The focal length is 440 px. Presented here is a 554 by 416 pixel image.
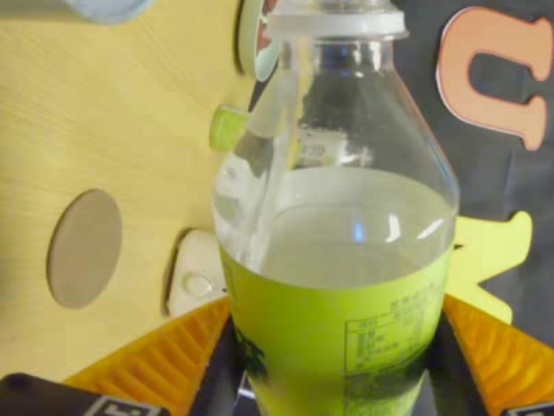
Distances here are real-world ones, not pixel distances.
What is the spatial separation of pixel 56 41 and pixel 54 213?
108 millimetres

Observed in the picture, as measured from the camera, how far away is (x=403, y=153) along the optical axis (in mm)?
93

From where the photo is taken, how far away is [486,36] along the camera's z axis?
728 millimetres

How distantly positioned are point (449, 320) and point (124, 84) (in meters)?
0.255

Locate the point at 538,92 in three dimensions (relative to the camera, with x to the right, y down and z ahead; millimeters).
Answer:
(519, -246, 740)

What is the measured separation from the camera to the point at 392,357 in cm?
10.8

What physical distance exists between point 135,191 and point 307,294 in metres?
0.273

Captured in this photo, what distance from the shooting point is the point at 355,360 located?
106 mm

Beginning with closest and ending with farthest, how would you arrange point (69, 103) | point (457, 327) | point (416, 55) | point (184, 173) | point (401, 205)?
point (401, 205), point (457, 327), point (69, 103), point (184, 173), point (416, 55)

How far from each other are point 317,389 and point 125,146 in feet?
0.818

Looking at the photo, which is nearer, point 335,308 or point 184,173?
point 335,308

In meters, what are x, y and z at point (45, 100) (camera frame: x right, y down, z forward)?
(-0.122, -0.055, 0.200)

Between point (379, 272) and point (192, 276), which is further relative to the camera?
point (192, 276)

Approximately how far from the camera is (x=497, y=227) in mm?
755

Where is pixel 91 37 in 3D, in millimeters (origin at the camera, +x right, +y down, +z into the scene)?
(-110, -103, 218)

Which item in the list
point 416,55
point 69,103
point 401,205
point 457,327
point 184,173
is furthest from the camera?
point 416,55

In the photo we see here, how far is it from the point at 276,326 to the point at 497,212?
2.507 ft

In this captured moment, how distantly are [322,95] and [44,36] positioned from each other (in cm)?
16.4

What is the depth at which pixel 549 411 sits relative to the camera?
0.223 feet

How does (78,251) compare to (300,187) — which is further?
(78,251)

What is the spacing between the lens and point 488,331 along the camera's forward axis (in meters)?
0.113

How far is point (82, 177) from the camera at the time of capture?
0.260 meters

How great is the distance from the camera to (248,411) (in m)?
0.753
